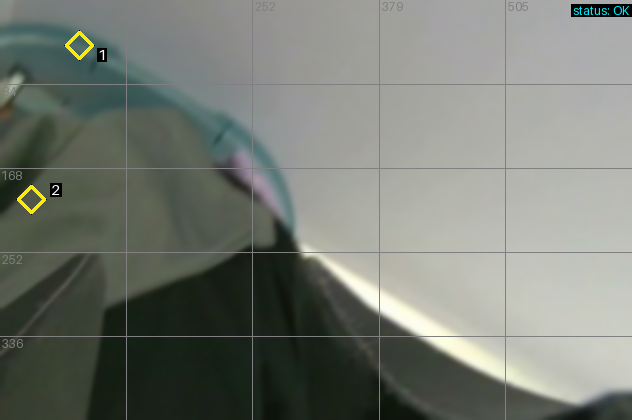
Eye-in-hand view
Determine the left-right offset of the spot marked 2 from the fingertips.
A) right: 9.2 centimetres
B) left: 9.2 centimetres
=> B)
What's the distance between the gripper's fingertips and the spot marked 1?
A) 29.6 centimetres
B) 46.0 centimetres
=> A)
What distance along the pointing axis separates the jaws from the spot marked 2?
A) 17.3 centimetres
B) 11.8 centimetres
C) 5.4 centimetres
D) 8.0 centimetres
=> B)
